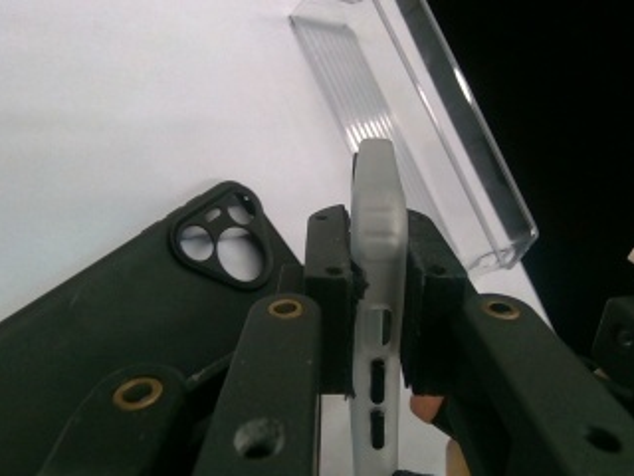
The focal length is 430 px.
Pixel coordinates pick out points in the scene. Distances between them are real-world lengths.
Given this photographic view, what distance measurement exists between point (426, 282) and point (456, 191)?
0.392 metres

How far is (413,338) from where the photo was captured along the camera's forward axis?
8.1 centimetres

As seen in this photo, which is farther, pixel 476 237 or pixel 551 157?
pixel 551 157

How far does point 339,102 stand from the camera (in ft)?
1.160

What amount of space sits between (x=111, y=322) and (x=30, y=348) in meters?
0.028

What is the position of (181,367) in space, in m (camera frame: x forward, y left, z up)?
(0.180, 0.057, -0.054)

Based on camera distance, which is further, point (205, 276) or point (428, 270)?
point (205, 276)

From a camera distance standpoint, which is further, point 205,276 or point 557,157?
point 557,157

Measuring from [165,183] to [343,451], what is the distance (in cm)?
17.2

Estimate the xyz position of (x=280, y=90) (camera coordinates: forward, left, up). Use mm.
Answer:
(308, 26, 106)

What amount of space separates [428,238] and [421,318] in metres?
0.022

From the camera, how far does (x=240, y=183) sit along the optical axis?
0.830ft

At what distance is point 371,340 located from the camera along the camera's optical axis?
0.088 m

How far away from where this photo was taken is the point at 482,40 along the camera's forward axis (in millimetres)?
900

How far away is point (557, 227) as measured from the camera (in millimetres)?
740

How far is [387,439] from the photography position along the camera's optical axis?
0.096 metres

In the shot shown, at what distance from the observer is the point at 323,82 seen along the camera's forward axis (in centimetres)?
34.7

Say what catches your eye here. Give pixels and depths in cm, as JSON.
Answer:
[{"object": "black phone case", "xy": [90, 328], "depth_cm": 16.2}]
